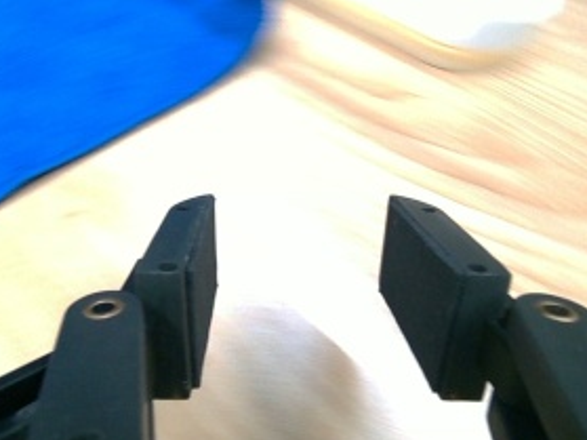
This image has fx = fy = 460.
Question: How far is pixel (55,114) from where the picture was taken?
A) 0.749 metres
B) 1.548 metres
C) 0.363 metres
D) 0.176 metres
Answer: D) 0.176 metres

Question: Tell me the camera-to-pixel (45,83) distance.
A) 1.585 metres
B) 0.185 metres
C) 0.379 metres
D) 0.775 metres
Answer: B) 0.185 metres

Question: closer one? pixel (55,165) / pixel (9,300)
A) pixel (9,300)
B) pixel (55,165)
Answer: A) pixel (9,300)

